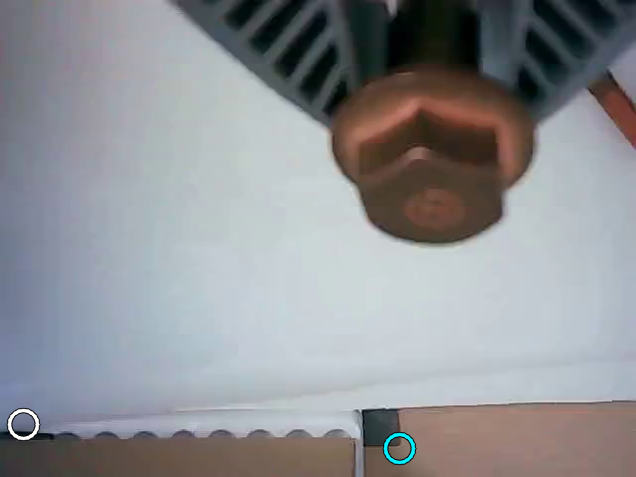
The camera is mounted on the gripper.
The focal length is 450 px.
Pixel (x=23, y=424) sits 302mm from the camera.
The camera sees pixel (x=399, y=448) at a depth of 305mm.
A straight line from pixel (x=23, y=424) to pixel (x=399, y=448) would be 252mm long.
